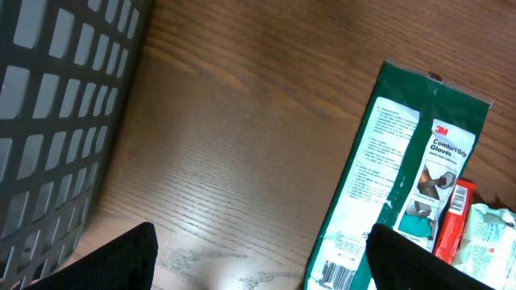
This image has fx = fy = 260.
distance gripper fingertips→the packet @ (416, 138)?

26.5 cm

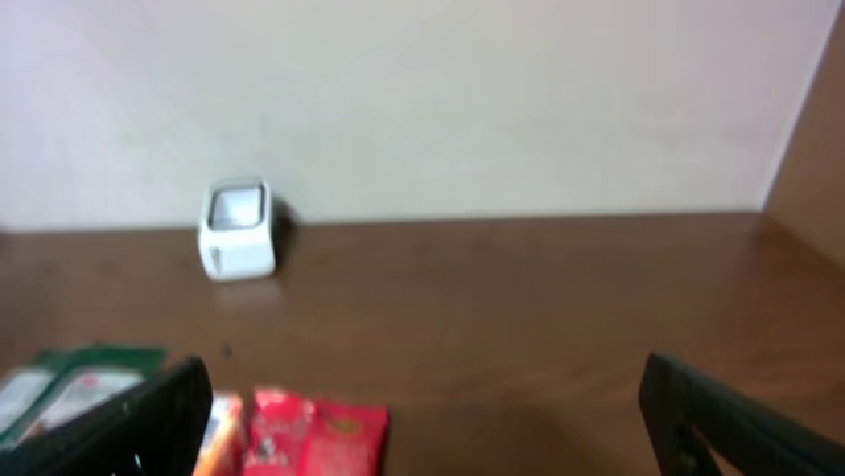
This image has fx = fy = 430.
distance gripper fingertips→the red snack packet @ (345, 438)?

26.3 cm

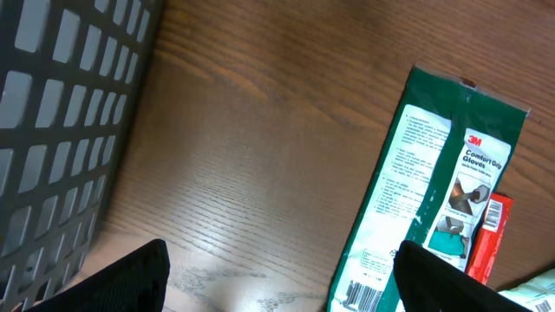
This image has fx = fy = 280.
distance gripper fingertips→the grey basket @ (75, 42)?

15.7 cm

